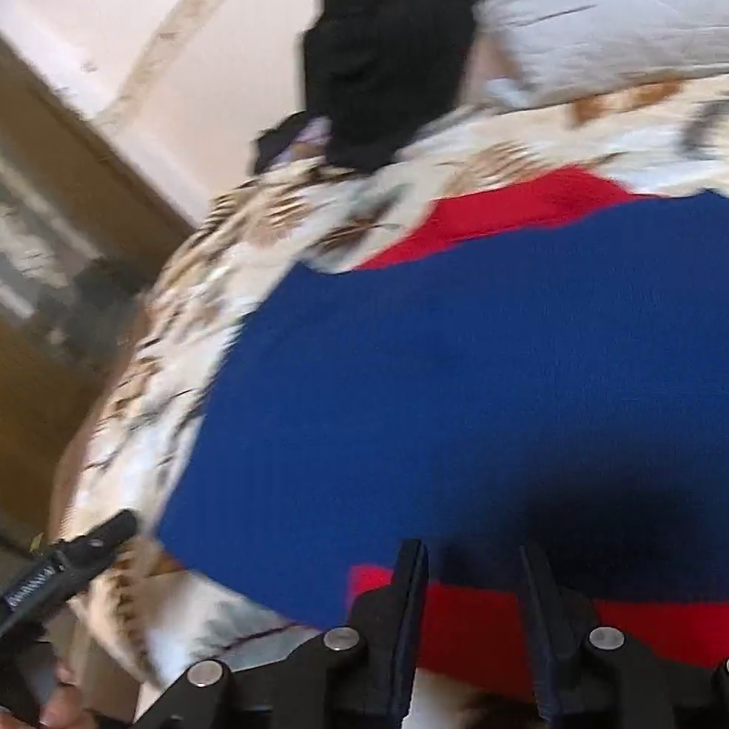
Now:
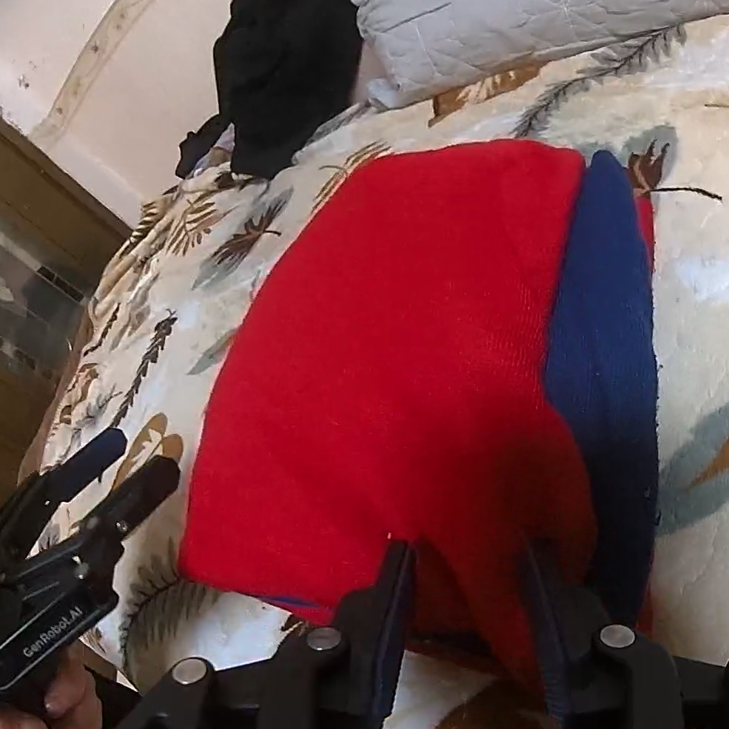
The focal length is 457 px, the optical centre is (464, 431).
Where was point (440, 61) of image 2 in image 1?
[579, 64]
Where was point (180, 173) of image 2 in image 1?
[254, 170]
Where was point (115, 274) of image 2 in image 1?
[180, 268]
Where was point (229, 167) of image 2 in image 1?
[323, 160]
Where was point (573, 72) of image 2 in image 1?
[718, 92]
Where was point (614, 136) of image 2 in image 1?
out of view
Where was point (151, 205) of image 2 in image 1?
[224, 198]
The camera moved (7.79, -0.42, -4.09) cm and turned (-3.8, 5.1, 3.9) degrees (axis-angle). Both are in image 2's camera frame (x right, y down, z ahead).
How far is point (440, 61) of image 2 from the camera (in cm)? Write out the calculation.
Match in image 1: (579, 64)
Lens distortion: too large to triangulate
Depth by eye ≈ 32.7 cm
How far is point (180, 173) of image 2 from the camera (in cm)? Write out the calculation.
Match in image 1: (254, 170)
Lens distortion: too large to triangulate
Depth by eye ≈ 76.7 cm
